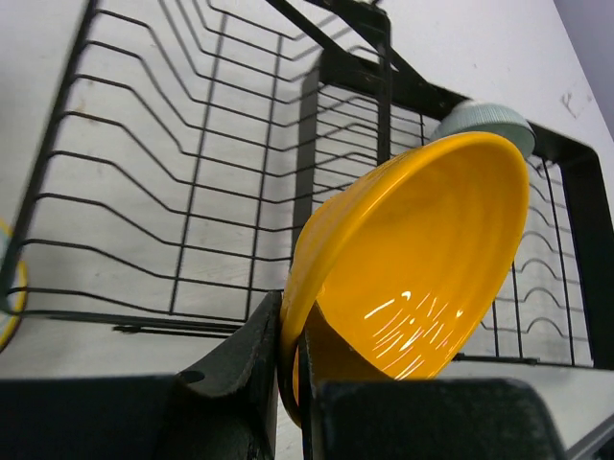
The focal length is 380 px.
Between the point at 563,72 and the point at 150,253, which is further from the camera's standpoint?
the point at 563,72

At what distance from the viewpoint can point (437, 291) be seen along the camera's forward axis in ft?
0.597

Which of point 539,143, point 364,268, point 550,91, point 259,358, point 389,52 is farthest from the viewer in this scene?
point 550,91

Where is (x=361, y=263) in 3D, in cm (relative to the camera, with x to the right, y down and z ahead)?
(2.1, 1.3, 16.7)

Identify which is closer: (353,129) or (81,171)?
(81,171)

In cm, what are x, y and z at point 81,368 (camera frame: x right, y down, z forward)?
(-16.9, 9.9, 26.9)

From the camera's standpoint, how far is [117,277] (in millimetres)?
293

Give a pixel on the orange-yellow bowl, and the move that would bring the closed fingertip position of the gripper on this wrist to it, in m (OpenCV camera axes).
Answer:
(423, 258), offset (0.061, -0.012, 0.030)

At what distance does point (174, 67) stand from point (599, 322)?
570mm

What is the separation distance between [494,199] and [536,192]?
41.7 centimetres

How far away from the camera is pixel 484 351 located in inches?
16.55

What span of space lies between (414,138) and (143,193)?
1.015 feet

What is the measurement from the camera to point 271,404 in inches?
3.67

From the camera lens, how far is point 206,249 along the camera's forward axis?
0.326 meters

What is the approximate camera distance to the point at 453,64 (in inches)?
20.73

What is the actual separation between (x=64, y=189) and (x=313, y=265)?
0.286 metres

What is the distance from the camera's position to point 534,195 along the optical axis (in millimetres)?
506

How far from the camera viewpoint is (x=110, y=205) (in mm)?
305
